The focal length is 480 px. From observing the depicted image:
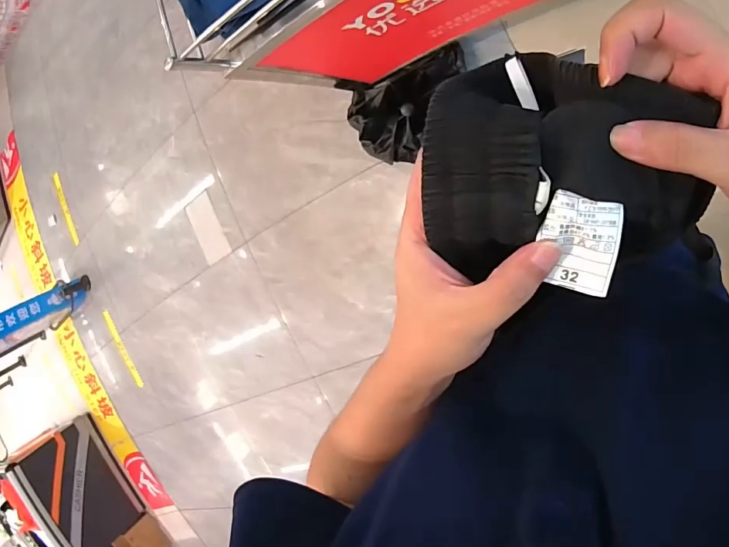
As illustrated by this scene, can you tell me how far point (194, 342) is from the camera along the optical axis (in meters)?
2.383

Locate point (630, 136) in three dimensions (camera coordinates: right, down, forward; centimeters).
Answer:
(10.3, -5.8, 16.4)

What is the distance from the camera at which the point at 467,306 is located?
21.1cm

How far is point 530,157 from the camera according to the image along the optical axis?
17.5 centimetres

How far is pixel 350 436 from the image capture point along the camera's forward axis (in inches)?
13.12

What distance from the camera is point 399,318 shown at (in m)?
0.252

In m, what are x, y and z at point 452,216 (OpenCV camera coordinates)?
(0.037, -0.025, 0.201)

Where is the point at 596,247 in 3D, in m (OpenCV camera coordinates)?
(0.098, -0.012, 0.185)

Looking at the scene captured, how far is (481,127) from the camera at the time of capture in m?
0.184

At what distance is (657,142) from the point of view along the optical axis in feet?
0.509

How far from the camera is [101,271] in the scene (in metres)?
2.754

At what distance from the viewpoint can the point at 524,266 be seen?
0.632ft
